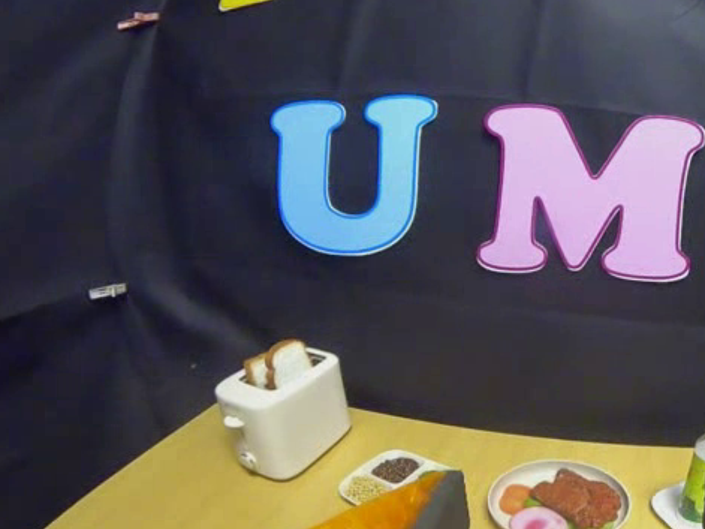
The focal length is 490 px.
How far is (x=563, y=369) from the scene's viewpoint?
0.750 meters

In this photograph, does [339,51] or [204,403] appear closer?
[339,51]

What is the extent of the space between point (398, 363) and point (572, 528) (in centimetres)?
46.7

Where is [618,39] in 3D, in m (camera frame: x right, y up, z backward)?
(0.355, 0.404, -0.593)

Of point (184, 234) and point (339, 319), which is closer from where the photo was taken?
point (339, 319)

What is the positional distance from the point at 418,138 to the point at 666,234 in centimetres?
43.7

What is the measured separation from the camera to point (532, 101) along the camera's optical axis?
2.229ft

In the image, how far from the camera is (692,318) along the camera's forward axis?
2.049 ft

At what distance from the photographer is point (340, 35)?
0.817 metres

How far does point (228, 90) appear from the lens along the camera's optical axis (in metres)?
0.964

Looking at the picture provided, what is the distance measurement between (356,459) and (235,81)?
844mm

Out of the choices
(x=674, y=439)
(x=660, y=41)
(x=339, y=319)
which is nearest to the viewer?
(x=660, y=41)

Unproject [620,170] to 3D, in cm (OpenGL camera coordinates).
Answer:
(38.3, 16.8, -63.5)

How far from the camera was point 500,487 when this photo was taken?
2.052 ft

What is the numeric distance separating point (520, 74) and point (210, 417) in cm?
94.2

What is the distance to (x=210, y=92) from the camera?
0.991 m

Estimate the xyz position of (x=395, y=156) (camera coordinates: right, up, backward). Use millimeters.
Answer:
(63, 202, -806)

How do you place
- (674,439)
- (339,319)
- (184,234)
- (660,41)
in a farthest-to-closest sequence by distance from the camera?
1. (184,234)
2. (339,319)
3. (674,439)
4. (660,41)

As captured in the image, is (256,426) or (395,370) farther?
(395,370)

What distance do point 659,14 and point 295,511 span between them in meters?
1.023

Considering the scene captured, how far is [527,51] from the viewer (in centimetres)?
66.6

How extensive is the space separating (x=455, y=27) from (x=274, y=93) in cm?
37.0

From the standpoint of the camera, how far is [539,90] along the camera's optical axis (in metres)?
0.670
